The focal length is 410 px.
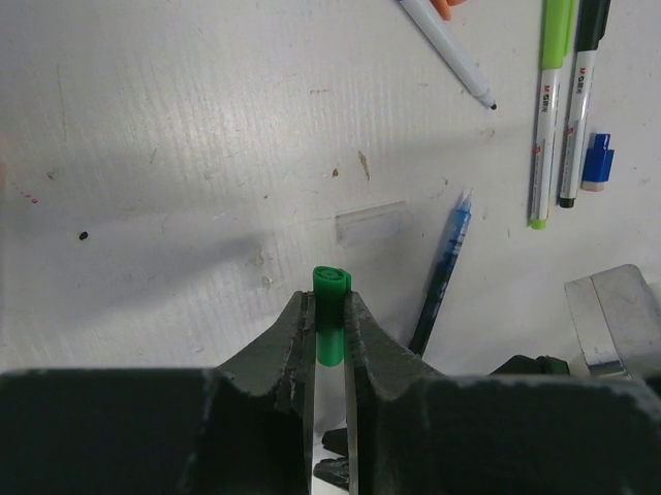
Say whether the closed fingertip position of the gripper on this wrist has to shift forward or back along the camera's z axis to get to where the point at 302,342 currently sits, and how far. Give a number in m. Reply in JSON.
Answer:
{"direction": "back", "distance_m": 0.054}

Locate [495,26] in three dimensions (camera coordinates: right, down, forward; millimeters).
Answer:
(87, -119, 211)

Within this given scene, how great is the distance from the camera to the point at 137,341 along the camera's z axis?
16.4 cm

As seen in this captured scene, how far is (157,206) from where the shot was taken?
15.3 centimetres

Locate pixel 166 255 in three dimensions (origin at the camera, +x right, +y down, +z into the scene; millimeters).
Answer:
(-65, 1, 160)

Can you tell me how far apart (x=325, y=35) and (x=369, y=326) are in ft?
0.41

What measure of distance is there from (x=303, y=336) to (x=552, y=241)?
10.25 inches

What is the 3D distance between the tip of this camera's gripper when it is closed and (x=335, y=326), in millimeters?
10

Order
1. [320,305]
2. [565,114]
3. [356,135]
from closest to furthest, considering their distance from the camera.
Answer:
[320,305] → [356,135] → [565,114]

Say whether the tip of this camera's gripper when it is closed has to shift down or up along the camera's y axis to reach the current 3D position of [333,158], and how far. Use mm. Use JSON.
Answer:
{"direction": "up", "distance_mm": 61}

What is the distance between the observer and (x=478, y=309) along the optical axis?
273mm

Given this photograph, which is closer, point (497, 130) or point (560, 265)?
point (497, 130)

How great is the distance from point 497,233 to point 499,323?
7.1 centimetres

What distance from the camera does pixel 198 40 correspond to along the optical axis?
5.69 inches

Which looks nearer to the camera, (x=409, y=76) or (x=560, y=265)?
(x=409, y=76)

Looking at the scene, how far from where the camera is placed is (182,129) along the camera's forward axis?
15.0 cm

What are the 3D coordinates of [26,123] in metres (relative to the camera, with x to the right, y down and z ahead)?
(-0.096, -0.041, 0.127)

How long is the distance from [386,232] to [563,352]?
0.25 metres

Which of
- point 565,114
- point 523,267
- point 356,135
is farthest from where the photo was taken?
point 523,267

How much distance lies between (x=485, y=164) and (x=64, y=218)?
8.34 inches

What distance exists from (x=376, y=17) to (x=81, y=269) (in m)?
0.16

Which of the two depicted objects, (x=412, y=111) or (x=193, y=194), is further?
(x=412, y=111)

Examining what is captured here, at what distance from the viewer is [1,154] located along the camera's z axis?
126 millimetres

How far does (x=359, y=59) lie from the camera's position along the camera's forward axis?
17.8 cm

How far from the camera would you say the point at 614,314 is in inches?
4.89

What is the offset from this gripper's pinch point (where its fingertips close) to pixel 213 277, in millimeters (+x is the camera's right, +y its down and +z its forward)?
(-50, -7, 23)

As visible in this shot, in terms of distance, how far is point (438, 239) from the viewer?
0.770ft
